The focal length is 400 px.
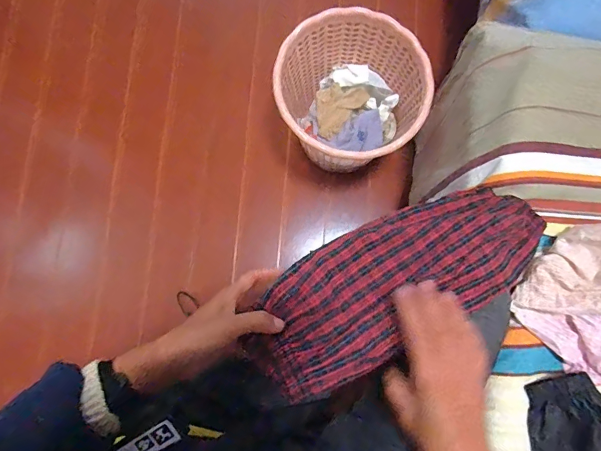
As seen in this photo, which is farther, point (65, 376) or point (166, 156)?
point (166, 156)

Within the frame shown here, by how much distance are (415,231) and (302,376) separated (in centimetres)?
19.8

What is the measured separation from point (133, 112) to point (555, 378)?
959 millimetres

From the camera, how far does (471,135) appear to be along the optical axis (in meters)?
0.576

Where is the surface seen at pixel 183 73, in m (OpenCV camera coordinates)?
(-0.273, -0.355, 0.960)

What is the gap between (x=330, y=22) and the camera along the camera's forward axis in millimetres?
715

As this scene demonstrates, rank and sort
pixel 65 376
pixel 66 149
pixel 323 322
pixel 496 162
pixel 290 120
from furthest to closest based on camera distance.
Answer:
pixel 66 149
pixel 290 120
pixel 496 162
pixel 323 322
pixel 65 376

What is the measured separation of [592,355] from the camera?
457 mm

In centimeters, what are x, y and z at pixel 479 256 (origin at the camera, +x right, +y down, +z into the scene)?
(20.1, 3.5, 43.6)

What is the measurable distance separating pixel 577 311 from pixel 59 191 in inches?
41.40

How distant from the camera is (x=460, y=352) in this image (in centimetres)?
36.7

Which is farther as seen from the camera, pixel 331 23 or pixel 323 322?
pixel 331 23

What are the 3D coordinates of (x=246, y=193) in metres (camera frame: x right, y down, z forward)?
(-0.126, -0.076, 0.953)

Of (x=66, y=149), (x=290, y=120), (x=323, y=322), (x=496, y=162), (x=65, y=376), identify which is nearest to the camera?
(x=65, y=376)

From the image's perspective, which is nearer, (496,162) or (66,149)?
(496,162)

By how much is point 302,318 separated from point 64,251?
82.7cm

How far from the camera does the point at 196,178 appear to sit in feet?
3.200

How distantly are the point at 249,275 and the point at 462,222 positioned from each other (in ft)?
0.813

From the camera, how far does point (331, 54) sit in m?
0.797

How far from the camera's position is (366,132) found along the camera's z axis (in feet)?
2.598

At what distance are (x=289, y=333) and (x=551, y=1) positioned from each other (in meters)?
0.626

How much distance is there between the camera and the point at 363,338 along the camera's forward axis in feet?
1.323

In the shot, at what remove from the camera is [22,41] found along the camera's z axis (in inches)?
36.42
